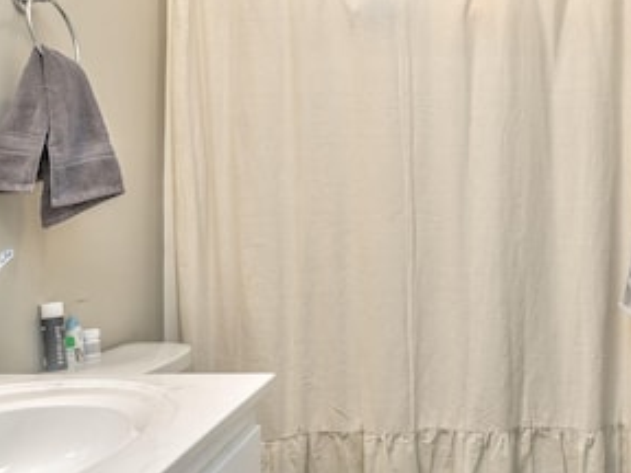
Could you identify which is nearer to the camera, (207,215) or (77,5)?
(77,5)

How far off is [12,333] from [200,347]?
630 mm

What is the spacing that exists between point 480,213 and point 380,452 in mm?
777

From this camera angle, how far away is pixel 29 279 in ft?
4.99

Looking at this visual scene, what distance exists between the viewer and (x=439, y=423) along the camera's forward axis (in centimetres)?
189

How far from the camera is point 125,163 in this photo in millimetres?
1892

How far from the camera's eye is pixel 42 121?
4.62 ft

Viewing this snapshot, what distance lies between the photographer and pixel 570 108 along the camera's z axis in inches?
69.2

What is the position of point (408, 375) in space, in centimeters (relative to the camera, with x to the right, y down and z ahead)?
(29, 42, 190)

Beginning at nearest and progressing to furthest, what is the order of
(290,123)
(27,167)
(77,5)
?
(27,167) < (77,5) < (290,123)

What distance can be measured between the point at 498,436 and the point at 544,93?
1048 mm

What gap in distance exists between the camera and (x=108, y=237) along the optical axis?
1816mm

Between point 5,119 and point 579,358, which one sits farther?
point 579,358

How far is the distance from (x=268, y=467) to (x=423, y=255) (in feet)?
2.58

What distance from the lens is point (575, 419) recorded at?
1.78 m

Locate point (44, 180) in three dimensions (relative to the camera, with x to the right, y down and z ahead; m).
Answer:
(-0.53, -0.12, 1.45)

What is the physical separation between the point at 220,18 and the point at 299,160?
49cm

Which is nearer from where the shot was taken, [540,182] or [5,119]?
[5,119]

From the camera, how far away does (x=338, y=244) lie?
1.96 m

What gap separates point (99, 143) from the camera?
4.87 ft

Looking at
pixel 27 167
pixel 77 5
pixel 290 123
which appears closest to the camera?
pixel 27 167

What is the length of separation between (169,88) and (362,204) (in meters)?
0.67

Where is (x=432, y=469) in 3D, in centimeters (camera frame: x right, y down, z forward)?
(36, 70, 190)
